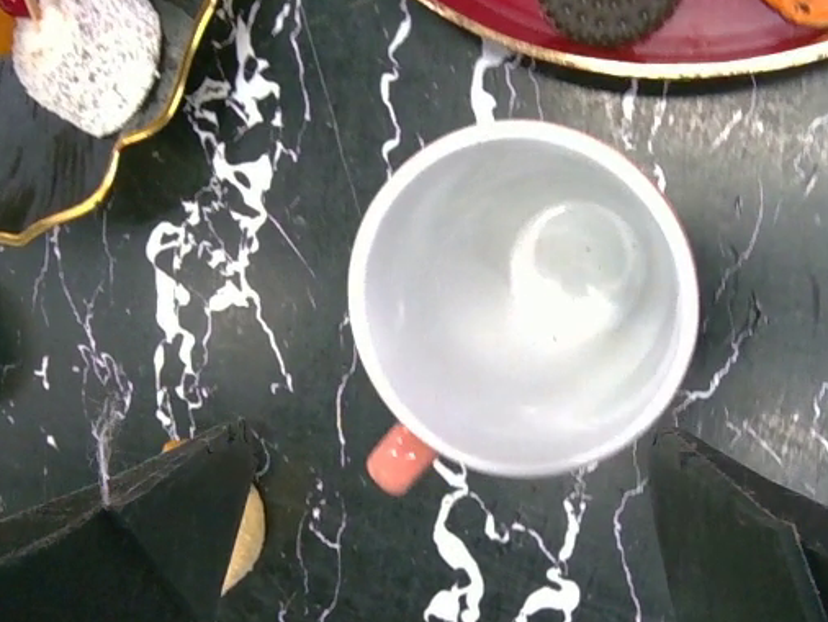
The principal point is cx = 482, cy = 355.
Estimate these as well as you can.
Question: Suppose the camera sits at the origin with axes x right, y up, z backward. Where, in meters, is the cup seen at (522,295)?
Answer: (0.015, 0.022, -0.258)

